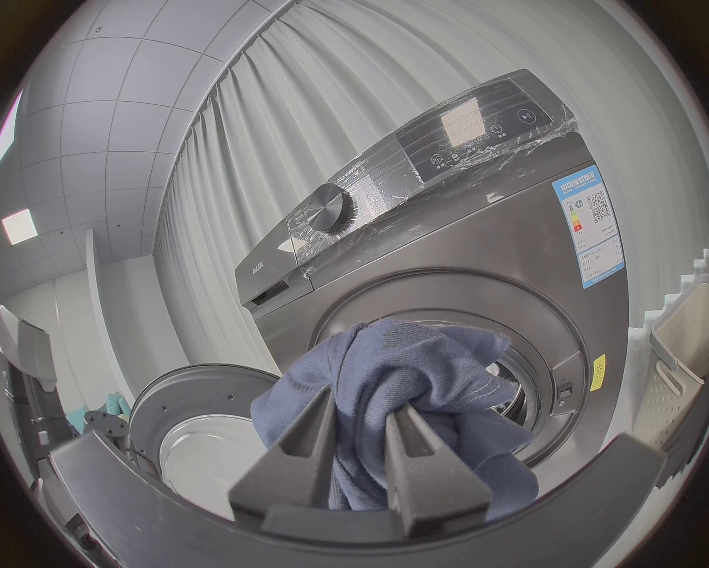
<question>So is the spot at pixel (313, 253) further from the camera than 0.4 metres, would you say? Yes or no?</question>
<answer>no</answer>
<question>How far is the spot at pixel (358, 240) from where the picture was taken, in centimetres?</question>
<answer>I'd estimate 22.2 centimetres.</answer>
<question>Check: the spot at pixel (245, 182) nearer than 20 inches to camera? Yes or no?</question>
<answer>no</answer>
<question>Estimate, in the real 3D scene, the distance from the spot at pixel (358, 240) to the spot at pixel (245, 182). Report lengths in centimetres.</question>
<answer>Around 121.8 centimetres.</answer>
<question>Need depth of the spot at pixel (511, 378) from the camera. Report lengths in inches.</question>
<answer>Around 7.3 inches.</answer>
